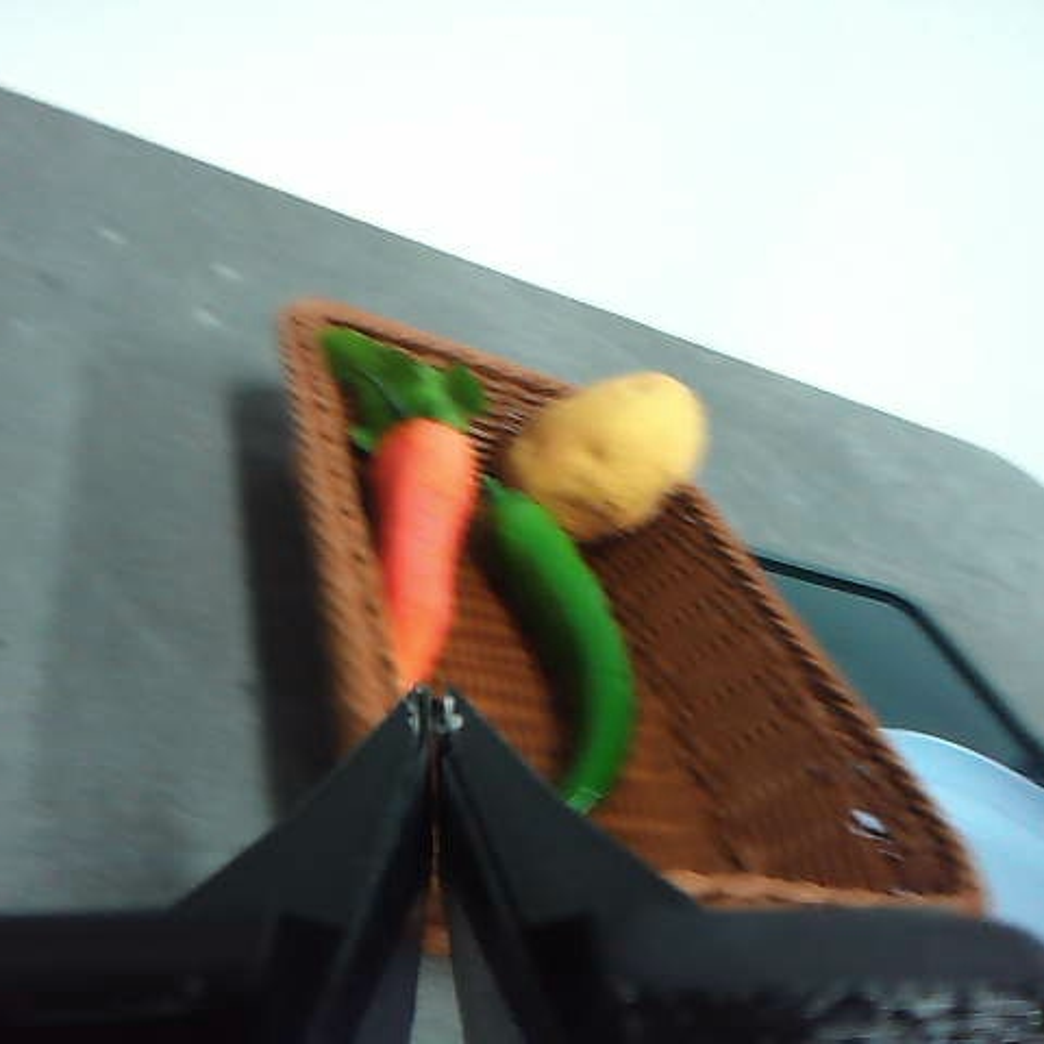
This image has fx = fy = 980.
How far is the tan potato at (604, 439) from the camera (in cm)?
42.1
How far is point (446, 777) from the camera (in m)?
0.11
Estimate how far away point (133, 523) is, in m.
0.34
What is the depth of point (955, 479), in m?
0.93
